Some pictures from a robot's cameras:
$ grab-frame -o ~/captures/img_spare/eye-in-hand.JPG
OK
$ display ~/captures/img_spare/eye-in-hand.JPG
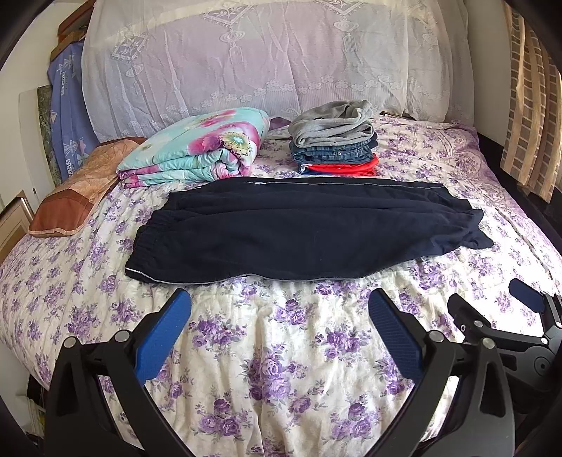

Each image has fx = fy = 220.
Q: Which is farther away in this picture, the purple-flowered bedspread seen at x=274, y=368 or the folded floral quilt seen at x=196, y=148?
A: folded floral quilt
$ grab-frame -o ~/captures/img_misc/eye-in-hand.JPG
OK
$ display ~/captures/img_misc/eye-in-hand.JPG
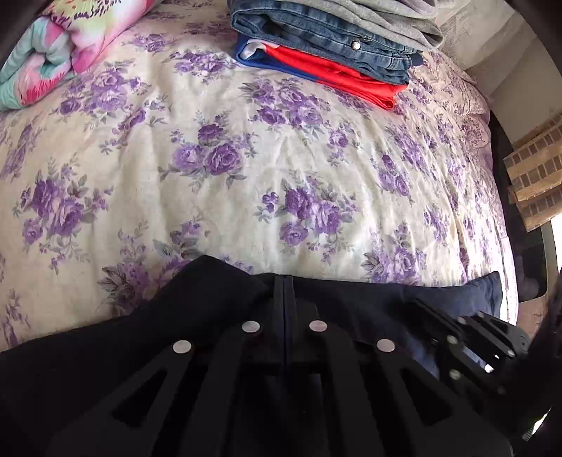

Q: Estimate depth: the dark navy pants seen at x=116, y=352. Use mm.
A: 66
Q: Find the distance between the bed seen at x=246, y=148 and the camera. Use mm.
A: 131
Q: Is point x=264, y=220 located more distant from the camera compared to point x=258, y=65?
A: Nope
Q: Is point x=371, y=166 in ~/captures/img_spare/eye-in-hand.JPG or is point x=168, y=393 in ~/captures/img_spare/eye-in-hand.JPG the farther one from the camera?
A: point x=371, y=166 in ~/captures/img_spare/eye-in-hand.JPG
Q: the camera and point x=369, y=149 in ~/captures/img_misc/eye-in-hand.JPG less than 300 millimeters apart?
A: Yep
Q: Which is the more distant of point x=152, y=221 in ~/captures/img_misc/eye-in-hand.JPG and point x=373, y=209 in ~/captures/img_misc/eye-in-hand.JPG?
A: point x=373, y=209 in ~/captures/img_misc/eye-in-hand.JPG
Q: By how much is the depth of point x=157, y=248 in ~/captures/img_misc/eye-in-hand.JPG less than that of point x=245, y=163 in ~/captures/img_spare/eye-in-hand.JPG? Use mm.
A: 419
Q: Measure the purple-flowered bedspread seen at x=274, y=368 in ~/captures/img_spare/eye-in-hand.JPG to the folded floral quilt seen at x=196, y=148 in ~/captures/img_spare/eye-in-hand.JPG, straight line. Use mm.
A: 511
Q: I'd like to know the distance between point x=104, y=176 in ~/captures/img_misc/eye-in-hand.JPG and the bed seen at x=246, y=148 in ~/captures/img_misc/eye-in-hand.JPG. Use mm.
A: 90
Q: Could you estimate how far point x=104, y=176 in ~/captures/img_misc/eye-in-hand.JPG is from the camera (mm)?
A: 90
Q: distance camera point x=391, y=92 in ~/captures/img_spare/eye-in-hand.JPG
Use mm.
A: 643
